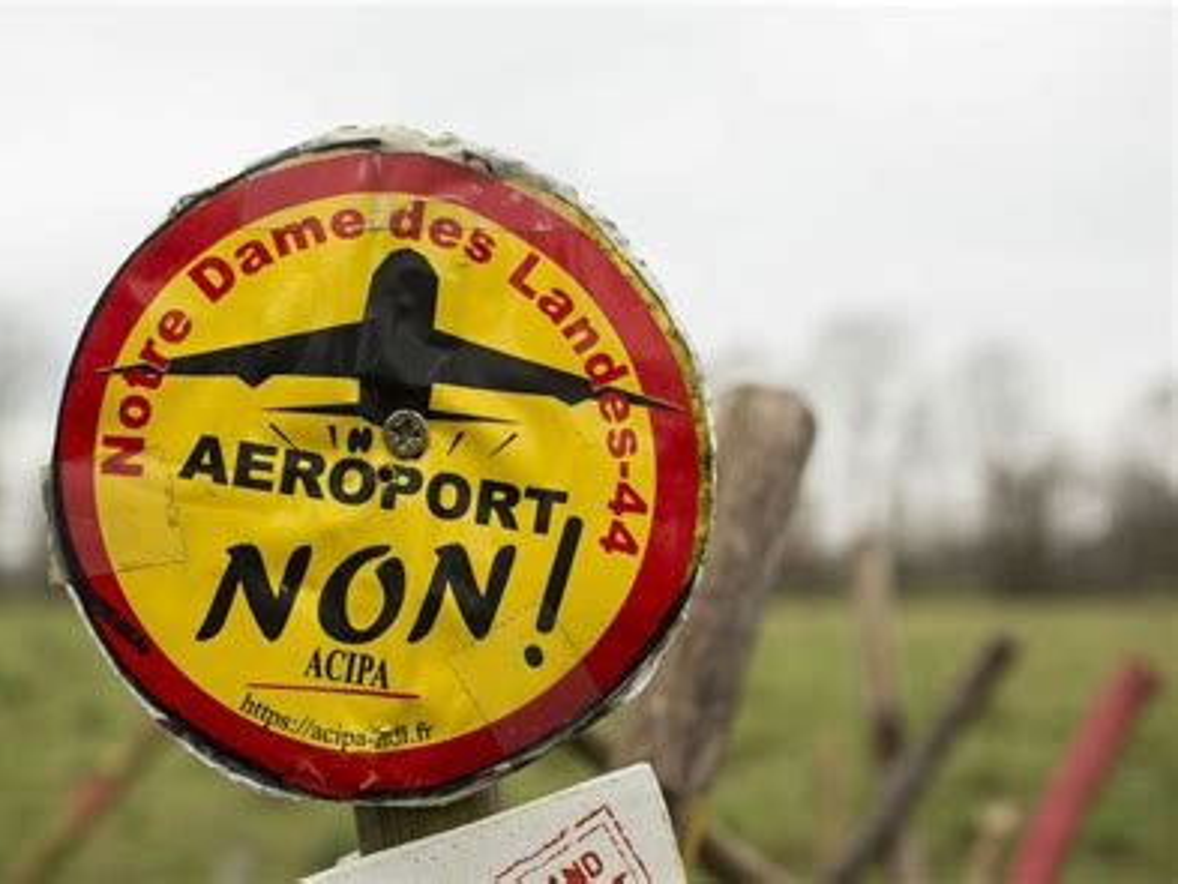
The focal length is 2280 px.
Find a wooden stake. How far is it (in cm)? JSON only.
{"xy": [726, 597], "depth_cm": 131.6}
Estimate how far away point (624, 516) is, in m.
0.992
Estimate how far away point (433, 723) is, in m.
0.976
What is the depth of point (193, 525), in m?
0.982
